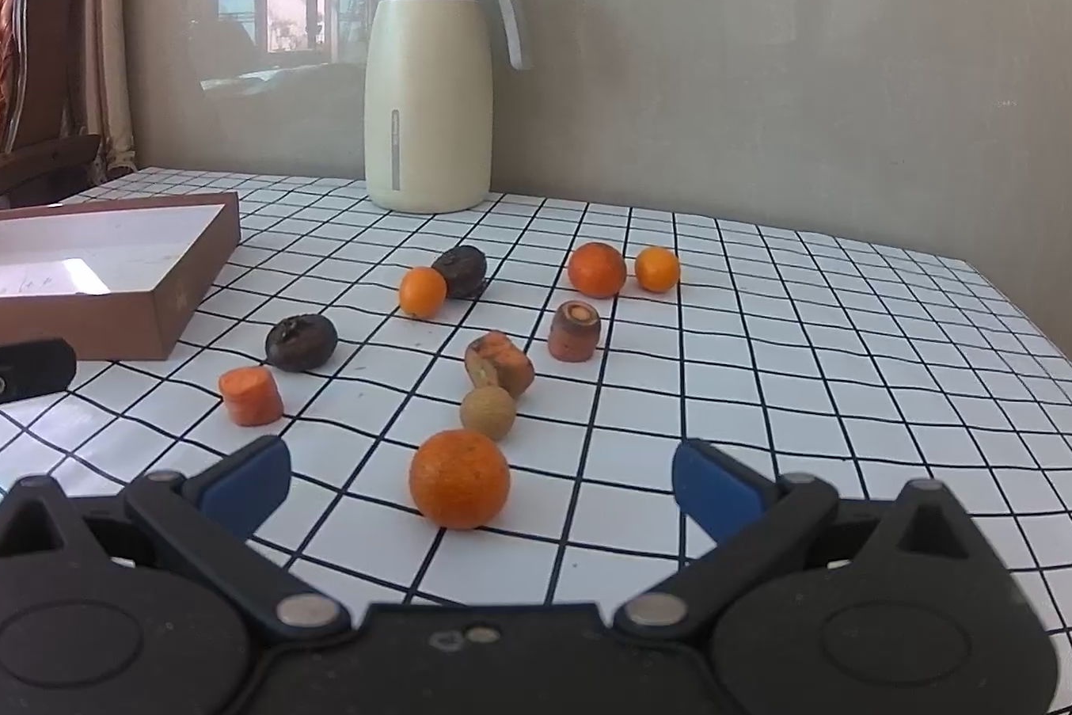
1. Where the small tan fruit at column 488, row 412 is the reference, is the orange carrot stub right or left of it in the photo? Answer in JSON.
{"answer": "left"}
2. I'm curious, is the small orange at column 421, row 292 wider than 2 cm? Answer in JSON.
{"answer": true}
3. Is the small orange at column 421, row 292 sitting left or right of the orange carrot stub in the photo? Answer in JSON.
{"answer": "right"}
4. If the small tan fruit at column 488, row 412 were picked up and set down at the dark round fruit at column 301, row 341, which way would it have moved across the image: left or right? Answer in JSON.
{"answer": "left"}
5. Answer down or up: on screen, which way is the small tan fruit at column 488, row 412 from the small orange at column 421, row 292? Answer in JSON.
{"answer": "down"}
